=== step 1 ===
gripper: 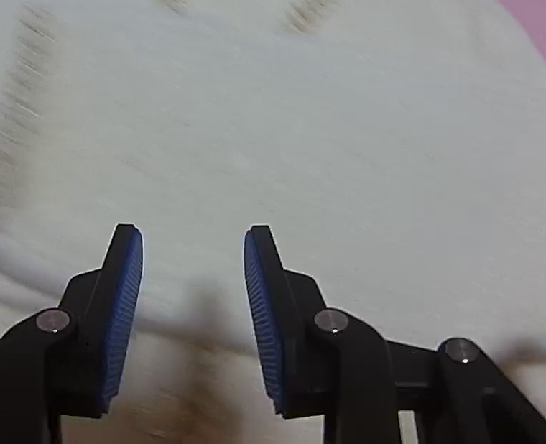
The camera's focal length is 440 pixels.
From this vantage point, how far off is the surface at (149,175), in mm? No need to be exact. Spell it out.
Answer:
Two hundred seven millimetres.
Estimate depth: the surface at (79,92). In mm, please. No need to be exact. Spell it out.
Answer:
Two hundred five millimetres.
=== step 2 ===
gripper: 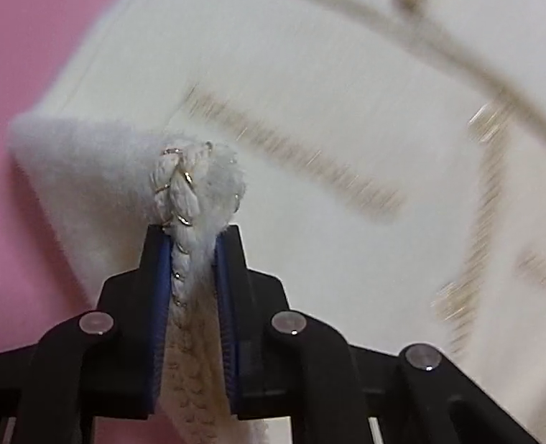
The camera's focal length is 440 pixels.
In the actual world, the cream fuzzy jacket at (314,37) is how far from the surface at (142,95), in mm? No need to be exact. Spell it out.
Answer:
One hundred twenty-nine millimetres.
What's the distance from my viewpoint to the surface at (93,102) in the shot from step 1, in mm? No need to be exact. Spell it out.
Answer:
Two hundred seven millimetres.
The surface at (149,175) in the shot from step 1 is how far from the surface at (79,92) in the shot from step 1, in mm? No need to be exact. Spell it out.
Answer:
Fifty-nine millimetres.
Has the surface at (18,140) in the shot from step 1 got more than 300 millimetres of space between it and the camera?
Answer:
No.
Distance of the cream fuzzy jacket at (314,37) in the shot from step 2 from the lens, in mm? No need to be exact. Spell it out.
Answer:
Two hundred ninety-four millimetres.
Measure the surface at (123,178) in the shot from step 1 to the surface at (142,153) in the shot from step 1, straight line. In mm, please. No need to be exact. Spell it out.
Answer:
Sixteen millimetres.
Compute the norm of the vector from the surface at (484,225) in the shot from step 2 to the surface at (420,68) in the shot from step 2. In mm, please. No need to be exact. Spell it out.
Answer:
One hundred twenty-seven millimetres.
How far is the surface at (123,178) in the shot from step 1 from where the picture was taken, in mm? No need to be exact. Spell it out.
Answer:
Two hundred three millimetres.
